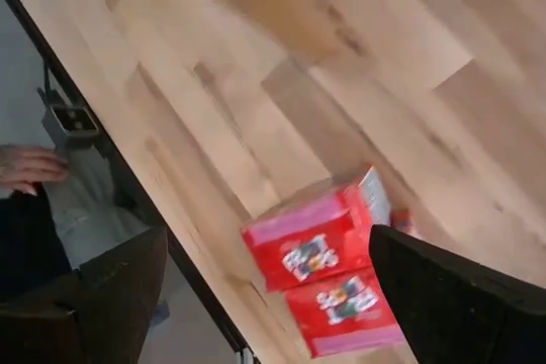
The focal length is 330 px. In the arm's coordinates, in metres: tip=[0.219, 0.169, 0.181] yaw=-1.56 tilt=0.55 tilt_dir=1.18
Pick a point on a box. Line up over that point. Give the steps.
Box: at (331, 257)
Going straight down, the gripper lands at: (327, 200)
Error right in the picture ≈ 0.004 m
Error up in the picture ≈ -0.029 m
Picture right, in the arm's axes = (cos(yaw), sin(yaw)) = (cos(-1.56), sin(-1.56)) = (0.011, -1.000)
Picture up, in the arm's axes = (-sin(yaw), cos(yaw)) = (1.000, 0.011)
Move = error right · picture right + error up · picture up = 0.004 · (0.011, -1.000) + (-0.029) · (1.000, 0.011) = (-0.029, -0.004) m
Goal = tip + move = (0.219, 0.169) + (-0.029, -0.004) = (0.190, 0.165) m
Distance to move = √((-0.029)² + (-0.004)²) = 0.029 m
Lined up to begin with (within 0.02 m)? 0.029 ≥ 0.02, so no
